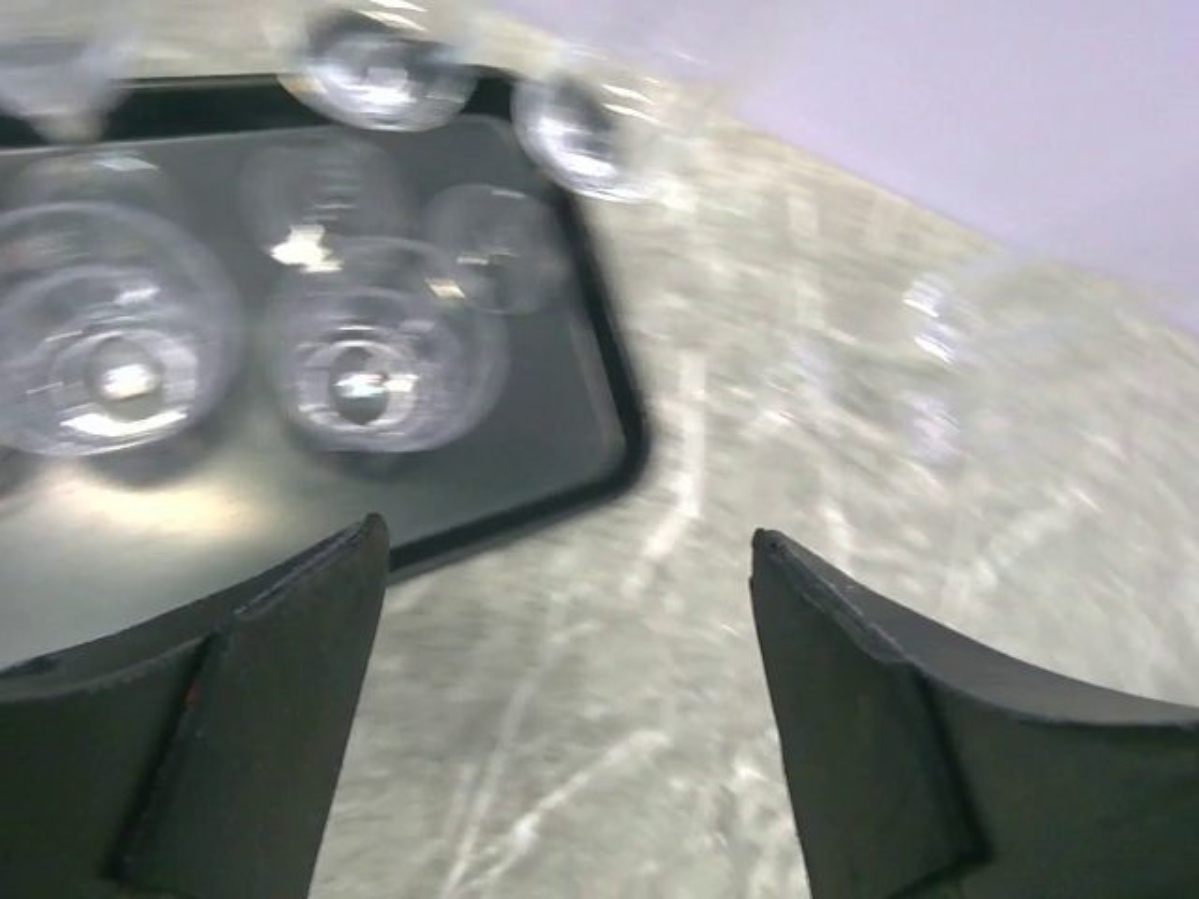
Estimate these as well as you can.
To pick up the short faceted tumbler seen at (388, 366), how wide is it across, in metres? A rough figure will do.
About 0.11 metres across.

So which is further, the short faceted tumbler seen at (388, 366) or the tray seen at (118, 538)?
The short faceted tumbler is the more distant one.

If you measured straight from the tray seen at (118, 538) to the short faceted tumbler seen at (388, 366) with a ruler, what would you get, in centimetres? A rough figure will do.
My estimate is 14 centimetres.

